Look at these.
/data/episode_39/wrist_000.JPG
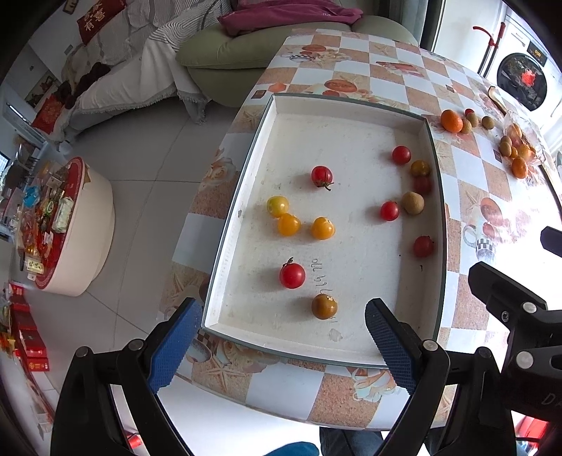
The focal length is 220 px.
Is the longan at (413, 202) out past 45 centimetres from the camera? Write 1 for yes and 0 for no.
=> 0
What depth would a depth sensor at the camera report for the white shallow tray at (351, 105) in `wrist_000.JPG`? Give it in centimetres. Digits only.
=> 23
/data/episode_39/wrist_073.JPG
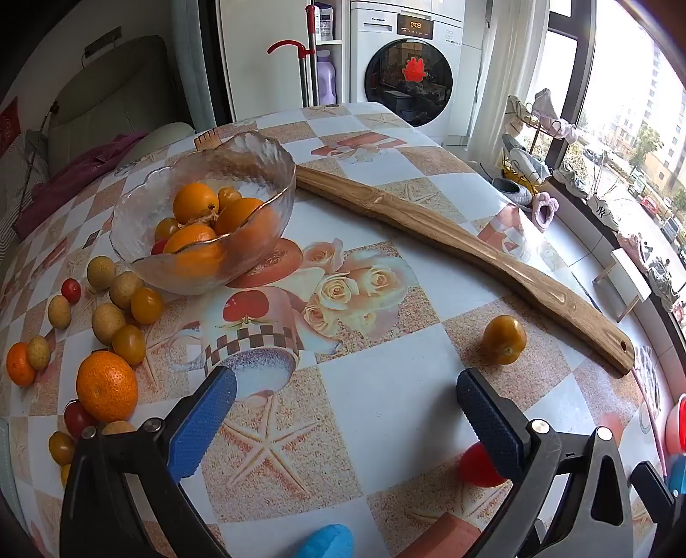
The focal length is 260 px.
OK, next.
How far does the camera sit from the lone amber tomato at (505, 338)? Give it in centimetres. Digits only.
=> 11
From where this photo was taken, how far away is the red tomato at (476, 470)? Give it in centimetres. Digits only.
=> 8
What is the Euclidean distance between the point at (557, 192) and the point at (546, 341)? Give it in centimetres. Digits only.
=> 154
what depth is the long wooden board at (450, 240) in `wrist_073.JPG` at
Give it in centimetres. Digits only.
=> 15
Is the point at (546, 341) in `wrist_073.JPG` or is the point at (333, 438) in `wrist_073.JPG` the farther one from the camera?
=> point at (546, 341) in `wrist_073.JPG`
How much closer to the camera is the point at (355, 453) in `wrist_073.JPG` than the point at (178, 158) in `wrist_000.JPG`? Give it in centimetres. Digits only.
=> 93
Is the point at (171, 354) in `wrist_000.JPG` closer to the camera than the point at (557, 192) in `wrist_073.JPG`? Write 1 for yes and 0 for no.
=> 1
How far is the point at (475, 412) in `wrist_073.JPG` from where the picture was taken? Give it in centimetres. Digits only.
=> 9
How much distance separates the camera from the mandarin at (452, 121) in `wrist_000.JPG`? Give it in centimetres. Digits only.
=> 21
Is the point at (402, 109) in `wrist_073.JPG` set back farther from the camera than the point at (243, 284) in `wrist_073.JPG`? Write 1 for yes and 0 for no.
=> 1
